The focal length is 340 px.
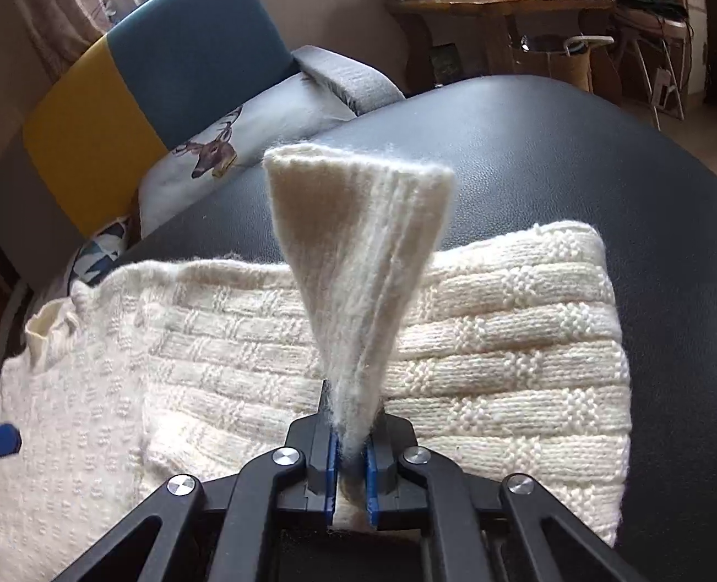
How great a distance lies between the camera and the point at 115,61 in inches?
20.47

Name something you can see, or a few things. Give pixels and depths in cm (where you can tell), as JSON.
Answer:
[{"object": "dark desk", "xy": [631, 160]}, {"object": "ribbed sleeve cuff", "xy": [362, 221], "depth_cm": 8.2}]

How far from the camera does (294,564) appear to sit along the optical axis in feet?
0.338

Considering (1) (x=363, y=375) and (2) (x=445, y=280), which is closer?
(1) (x=363, y=375)

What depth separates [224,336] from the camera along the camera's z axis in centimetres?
17.8

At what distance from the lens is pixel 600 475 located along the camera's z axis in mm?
77

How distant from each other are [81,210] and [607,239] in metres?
1.077

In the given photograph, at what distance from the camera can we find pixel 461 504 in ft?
0.194

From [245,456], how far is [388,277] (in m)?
0.105

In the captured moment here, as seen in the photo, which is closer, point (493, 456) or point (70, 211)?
point (493, 456)

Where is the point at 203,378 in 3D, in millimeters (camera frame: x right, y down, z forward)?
(-84, 47, 166)

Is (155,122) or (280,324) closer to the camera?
(280,324)

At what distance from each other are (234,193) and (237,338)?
176 millimetres

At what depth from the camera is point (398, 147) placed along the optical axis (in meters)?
0.248

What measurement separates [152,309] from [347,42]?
104.7cm

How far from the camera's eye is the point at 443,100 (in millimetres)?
276

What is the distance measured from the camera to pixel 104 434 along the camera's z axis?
0.160 m

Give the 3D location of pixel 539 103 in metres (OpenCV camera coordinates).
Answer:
(0.158, -0.164, 0.231)
